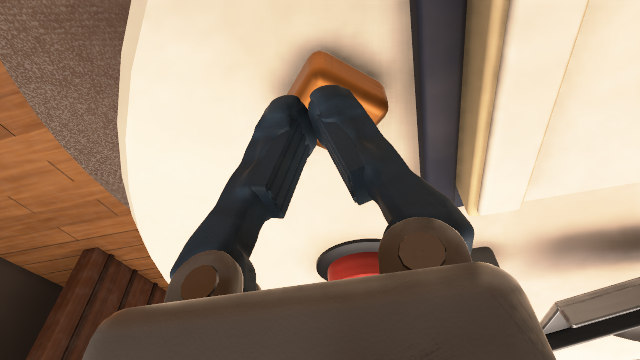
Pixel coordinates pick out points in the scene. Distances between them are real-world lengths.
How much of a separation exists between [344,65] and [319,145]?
0.158 ft

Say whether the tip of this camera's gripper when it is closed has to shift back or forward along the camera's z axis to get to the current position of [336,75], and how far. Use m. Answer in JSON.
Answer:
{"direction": "forward", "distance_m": 0.045}

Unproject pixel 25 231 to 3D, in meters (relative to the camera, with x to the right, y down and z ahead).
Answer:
(-1.500, 0.262, 1.632)

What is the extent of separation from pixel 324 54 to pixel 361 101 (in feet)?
0.106

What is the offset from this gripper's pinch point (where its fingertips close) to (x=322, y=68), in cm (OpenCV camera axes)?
(0.4, -3.2, 4.3)

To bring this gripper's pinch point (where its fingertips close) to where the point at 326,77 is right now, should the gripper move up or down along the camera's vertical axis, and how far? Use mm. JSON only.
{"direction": "up", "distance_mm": 27}

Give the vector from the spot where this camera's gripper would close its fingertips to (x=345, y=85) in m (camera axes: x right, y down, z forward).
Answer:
(0.016, -0.024, 0.047)

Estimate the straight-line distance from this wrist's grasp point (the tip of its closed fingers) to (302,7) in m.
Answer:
0.074

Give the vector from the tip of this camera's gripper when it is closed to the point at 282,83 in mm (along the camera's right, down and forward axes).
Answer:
(-20, -33, 73)

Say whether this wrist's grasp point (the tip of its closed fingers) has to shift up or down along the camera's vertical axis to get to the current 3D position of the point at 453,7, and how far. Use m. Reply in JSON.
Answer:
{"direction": "up", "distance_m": 0.050}

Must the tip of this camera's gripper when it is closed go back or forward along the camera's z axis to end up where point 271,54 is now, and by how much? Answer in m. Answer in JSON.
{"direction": "forward", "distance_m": 0.059}

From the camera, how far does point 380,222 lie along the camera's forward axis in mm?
307

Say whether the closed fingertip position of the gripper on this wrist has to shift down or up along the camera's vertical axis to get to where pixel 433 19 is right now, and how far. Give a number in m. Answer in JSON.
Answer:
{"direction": "up", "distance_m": 0.047}

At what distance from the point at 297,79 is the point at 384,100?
0.050 metres

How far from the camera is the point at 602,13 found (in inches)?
5.38

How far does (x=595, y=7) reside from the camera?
135mm

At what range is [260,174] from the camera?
94 millimetres

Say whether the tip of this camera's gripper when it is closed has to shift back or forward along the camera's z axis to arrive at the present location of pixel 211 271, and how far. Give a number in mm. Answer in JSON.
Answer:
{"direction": "back", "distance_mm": 46}

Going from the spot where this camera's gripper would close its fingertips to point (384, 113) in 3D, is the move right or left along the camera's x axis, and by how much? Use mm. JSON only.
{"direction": "right", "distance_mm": 39}

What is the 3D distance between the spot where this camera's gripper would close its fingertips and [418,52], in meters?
0.075
